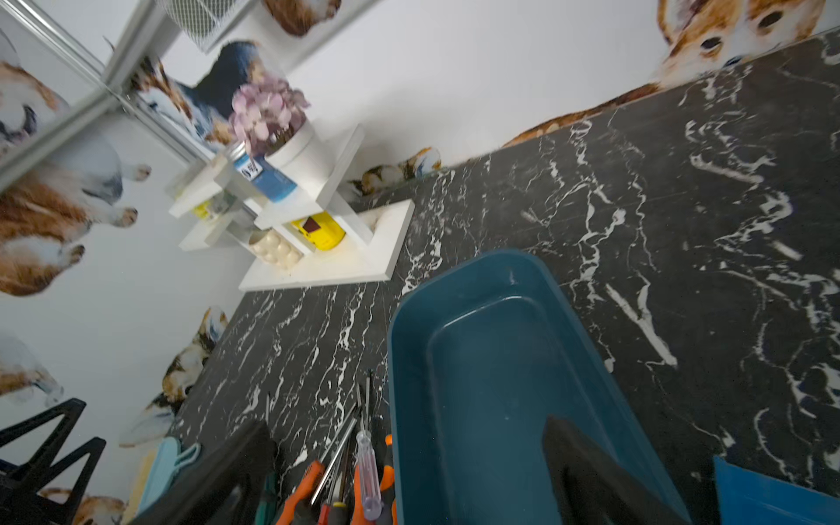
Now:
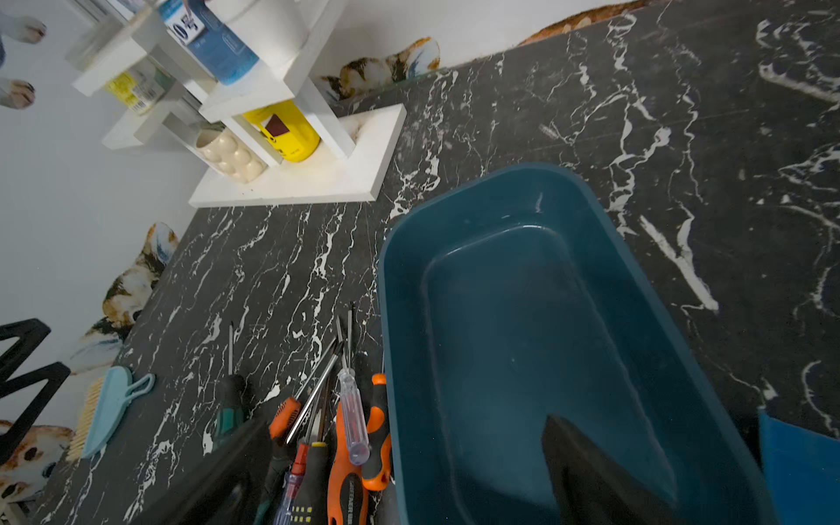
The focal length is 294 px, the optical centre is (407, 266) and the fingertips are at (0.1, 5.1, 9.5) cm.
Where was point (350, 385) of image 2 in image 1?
[366, 446]
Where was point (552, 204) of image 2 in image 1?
[523, 279]
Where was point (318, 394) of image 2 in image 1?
[339, 457]
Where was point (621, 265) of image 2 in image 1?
[573, 330]
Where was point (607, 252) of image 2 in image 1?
[565, 320]
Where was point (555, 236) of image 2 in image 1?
[535, 305]
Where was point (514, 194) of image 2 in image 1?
[493, 273]
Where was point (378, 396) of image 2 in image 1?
[390, 456]
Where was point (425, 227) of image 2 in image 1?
[426, 302]
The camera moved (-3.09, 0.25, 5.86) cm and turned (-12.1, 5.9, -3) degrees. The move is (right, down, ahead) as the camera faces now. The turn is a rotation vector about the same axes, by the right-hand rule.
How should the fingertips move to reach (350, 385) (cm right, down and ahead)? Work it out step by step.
In image 1: (366, 446)
Lens distortion: small
Corrected for the turn = (366, 446) rotated by (12.1, -5.9, 3) degrees = (333, 369)
Disparity in x = 333 - 350 = -17 px
Pixels from centre = 333 - 407 = -74 px
Depth = (focal length * move right - pixels from centre * move ahead) / disparity = (294 * (-3.09) - (-74) * 5.86) / (-17) = (-908.46 - (-433.64)) / (-17) = -474.82 / (-17) = 27.9 cm
Right of the camera: about -5.5 cm
Down from the camera: about 10.5 cm
From the fingertips = (right, down, depth) - fingertips = (-5.5, 10.5, 27.9) - (0.1, 5.1, 9.5) = (-5.6, 5.4, 18.4) cm
If I closed now, would that point be between the fingertips? no
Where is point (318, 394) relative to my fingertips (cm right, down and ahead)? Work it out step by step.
In image 1: (339, 457)
Lens distortion: small, but non-square pixels can throw off triangulation
Depth: about 29.9 cm
Right of the camera: about -9.0 cm
Down from the camera: about 12.1 cm
From the fingertips = (right, down, depth) - fingertips = (-9.0, 12.1, 29.9) - (0.1, 5.1, 9.5) = (-9.1, 7.0, 20.4) cm
If I closed now, would that point be between the fingertips? no
